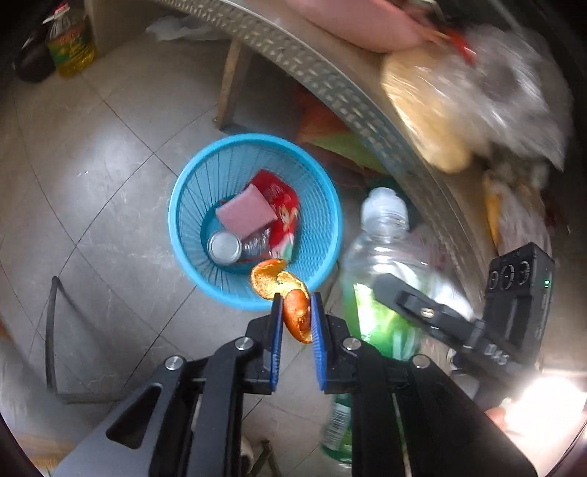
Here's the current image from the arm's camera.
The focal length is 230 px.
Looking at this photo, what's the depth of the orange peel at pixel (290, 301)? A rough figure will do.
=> 12 cm
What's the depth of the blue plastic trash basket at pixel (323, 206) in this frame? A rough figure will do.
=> 35 cm
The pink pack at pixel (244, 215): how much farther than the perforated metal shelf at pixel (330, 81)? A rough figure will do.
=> 21 cm
